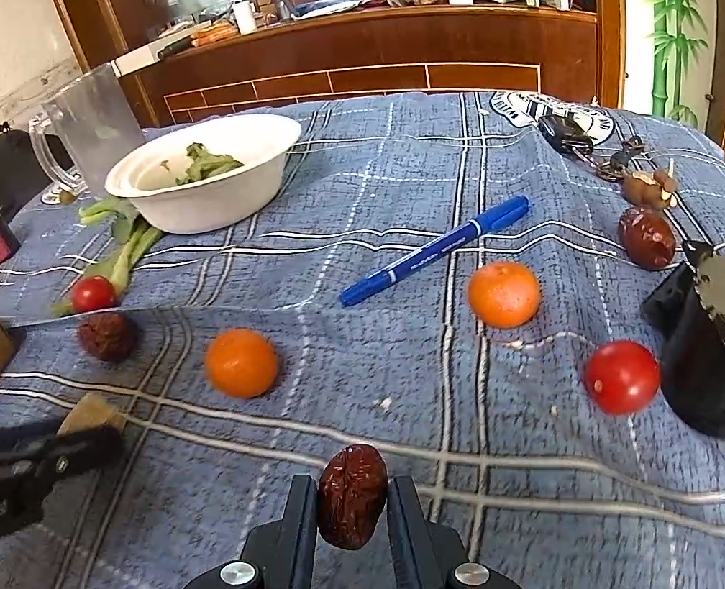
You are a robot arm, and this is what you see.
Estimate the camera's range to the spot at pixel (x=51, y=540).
6in
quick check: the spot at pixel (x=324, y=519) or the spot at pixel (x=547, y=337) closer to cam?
the spot at pixel (x=324, y=519)
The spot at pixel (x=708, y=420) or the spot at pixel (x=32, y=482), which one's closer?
the spot at pixel (x=32, y=482)
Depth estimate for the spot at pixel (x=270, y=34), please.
31in
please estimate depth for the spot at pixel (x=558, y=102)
16in
